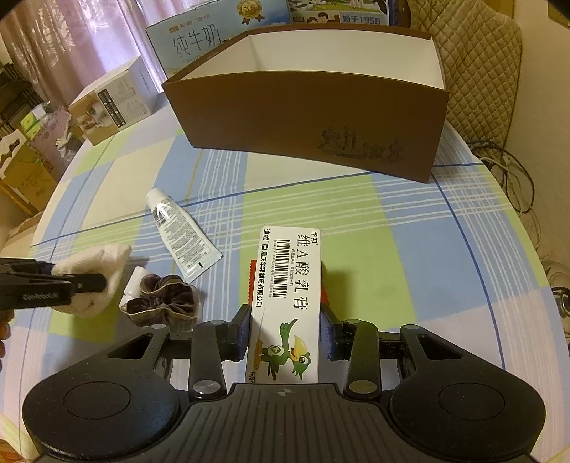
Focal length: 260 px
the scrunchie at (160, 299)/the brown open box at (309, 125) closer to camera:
scrunchie
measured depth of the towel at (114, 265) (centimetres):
23.3
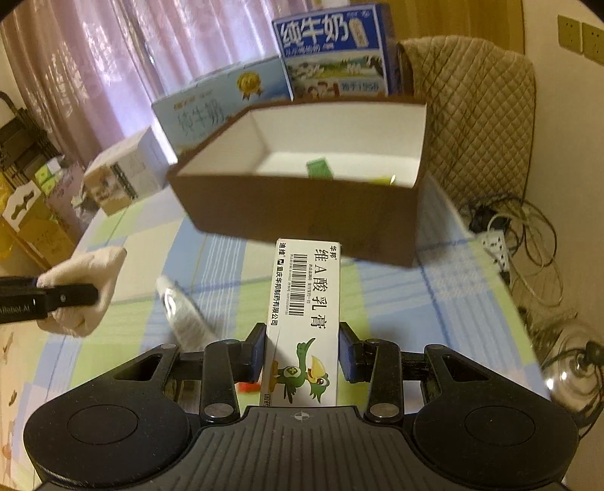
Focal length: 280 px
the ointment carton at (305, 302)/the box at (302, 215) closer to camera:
ointment carton
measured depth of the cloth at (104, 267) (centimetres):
19.9
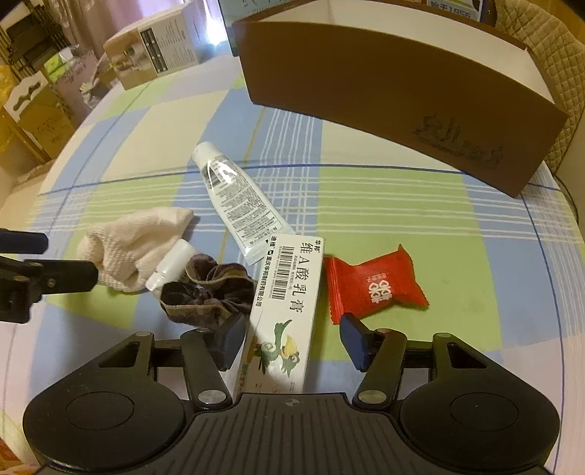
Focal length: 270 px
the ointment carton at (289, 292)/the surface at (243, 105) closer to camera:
ointment carton at (289, 292)
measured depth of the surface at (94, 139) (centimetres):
35.8
